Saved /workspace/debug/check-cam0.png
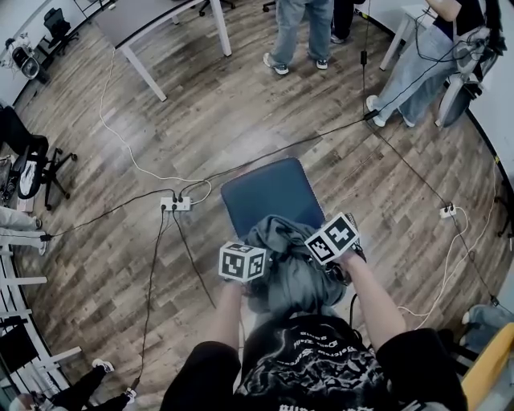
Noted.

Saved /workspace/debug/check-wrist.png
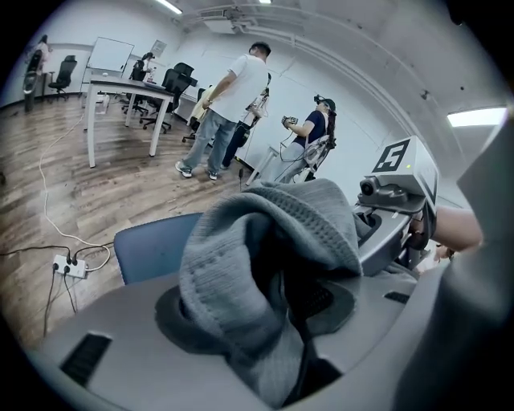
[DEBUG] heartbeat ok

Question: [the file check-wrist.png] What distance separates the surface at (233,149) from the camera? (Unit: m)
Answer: 1.85

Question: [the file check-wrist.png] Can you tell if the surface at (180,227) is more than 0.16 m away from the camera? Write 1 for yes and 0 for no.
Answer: 1

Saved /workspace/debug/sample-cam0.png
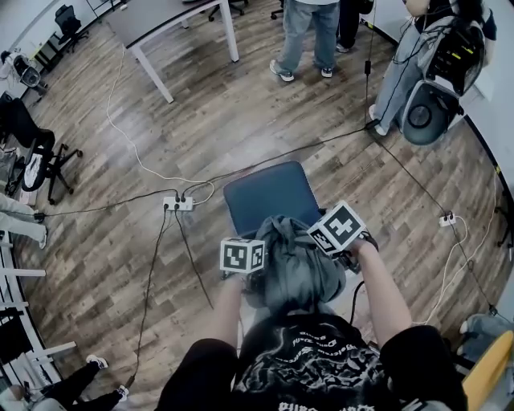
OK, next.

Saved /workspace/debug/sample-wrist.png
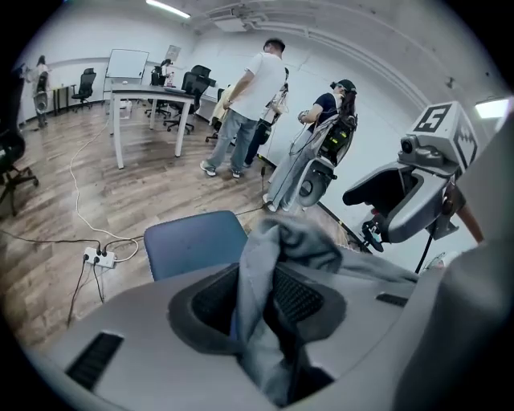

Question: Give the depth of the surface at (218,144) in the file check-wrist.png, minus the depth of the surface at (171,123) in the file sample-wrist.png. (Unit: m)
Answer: -0.65

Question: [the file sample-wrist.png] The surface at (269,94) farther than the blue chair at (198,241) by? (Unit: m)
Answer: 0.51

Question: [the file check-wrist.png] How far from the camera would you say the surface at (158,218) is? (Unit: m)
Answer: 0.74

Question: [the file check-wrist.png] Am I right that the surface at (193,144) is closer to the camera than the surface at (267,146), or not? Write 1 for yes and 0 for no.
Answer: 1

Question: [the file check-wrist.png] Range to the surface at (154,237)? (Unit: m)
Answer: 0.32

